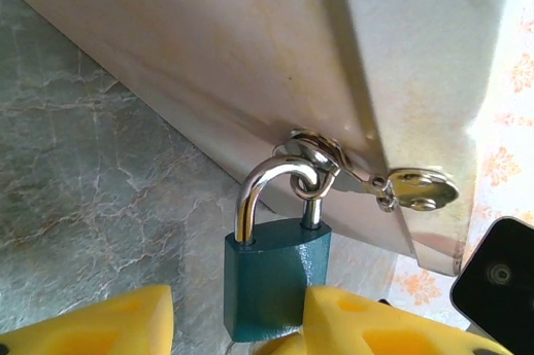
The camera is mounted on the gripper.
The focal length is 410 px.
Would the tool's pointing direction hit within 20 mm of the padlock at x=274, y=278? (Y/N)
Y
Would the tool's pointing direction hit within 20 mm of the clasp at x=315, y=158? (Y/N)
N
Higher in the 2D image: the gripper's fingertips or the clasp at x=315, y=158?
the clasp at x=315, y=158
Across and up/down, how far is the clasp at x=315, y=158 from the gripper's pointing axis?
right: 17 mm and up: 33 mm
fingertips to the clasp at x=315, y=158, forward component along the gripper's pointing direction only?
9 mm
